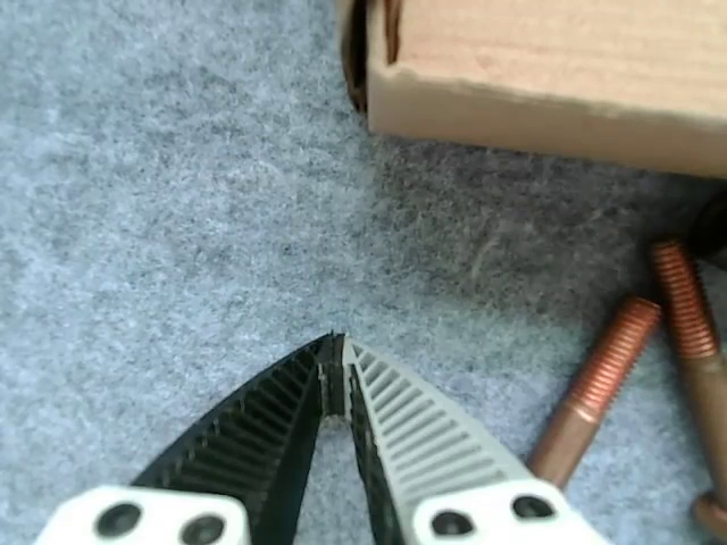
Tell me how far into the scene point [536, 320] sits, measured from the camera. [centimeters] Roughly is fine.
It's about 11 cm away.

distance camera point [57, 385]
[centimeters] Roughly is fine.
It's about 12 cm away.

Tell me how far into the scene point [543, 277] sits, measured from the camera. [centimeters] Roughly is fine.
About 11 cm.

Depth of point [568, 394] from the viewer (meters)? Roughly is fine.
Point [568, 394] sits about 0.11 m away.

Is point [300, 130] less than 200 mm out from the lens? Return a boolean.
True

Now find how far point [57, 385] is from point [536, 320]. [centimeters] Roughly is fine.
I'd say 11 cm.

